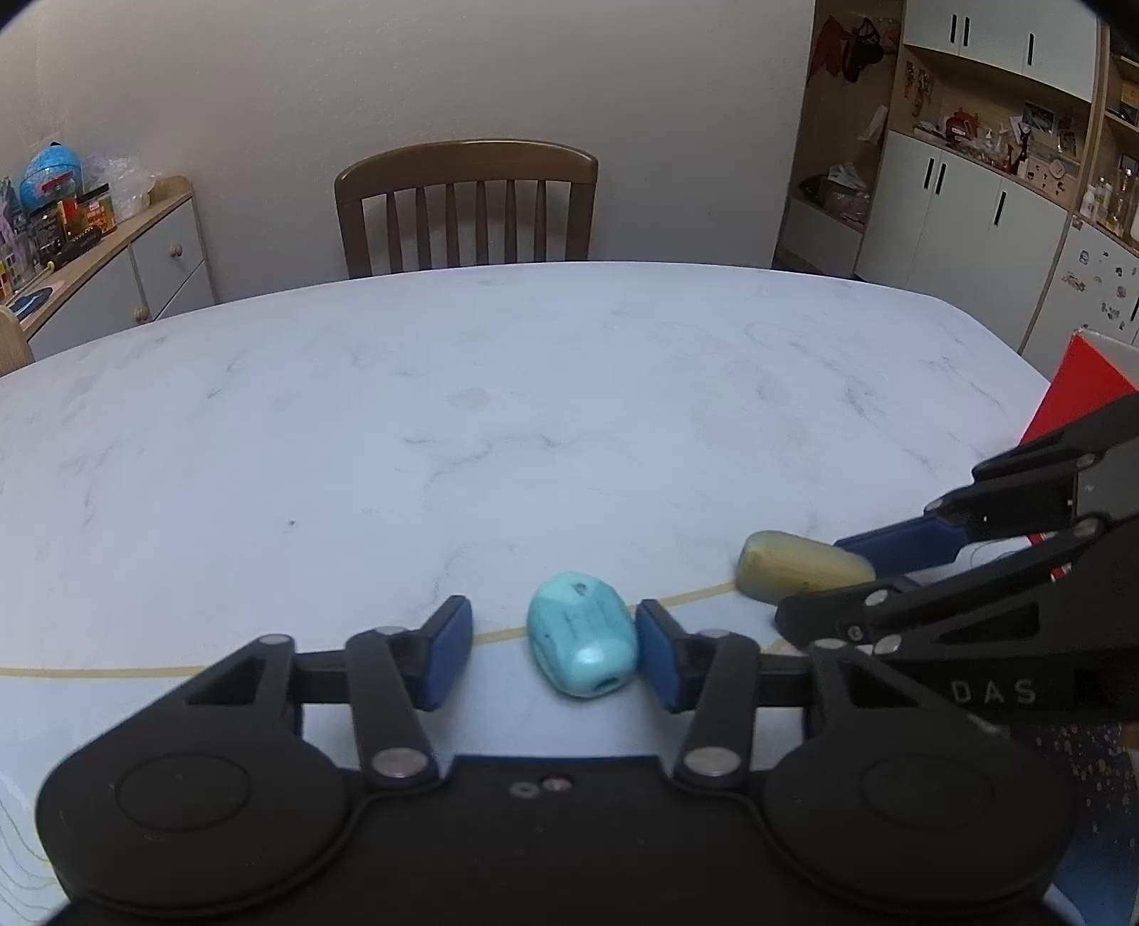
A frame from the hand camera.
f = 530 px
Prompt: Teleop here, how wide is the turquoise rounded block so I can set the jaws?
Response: Roughly 3.2 centimetres.

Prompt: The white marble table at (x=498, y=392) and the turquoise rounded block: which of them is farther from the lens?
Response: The white marble table.

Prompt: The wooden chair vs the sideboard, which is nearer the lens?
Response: The sideboard.

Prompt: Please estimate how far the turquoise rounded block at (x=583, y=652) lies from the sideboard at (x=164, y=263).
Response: Roughly 87.9 centimetres.

